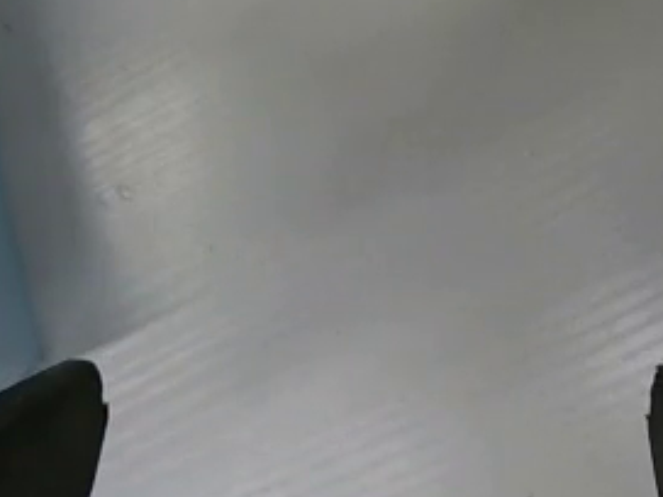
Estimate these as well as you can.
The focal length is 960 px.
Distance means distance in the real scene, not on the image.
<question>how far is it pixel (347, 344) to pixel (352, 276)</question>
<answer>0.7 in</answer>
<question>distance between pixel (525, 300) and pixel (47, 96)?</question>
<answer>5.0 in</answer>
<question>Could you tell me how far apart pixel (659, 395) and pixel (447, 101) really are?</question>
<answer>4.3 in</answer>
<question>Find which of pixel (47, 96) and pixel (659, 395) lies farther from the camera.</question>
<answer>Pixel (47, 96)</answer>
